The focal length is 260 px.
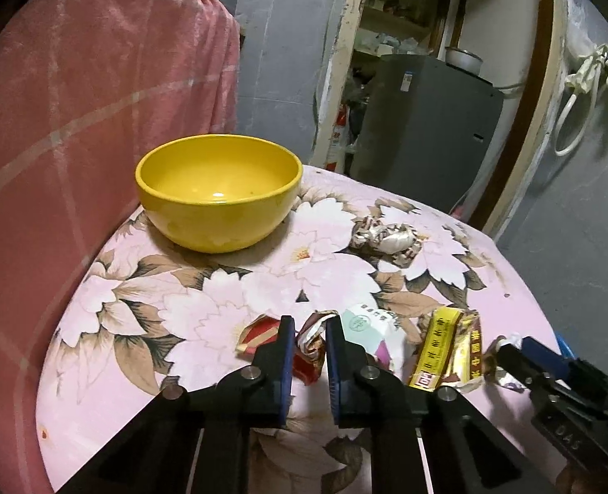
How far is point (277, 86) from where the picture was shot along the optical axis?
0.51m

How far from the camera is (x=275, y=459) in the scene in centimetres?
8.9

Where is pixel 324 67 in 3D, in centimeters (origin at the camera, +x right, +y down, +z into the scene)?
(4.5, -41.3, 48.2)

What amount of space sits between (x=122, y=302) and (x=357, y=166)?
1420 millimetres

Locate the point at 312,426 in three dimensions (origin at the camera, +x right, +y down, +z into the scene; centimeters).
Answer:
(0.4, 9.2, 10.7)

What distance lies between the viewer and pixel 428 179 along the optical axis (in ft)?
3.39

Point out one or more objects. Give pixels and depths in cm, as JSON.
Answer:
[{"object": "crumpled red wrapper", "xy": [310, 346], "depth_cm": 11.9}]

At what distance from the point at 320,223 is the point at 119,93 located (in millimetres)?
215

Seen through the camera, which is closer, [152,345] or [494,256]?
[152,345]

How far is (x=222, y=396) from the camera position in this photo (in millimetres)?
63

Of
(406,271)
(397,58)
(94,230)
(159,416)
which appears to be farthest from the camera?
(397,58)

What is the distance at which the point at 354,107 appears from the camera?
135.2 centimetres

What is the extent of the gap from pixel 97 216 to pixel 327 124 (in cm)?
55.0

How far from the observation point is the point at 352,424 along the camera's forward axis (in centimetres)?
6.2

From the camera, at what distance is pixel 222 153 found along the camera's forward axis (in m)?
0.24

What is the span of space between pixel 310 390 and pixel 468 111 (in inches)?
47.24

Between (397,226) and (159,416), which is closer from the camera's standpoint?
(159,416)

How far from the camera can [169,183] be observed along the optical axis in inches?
8.33
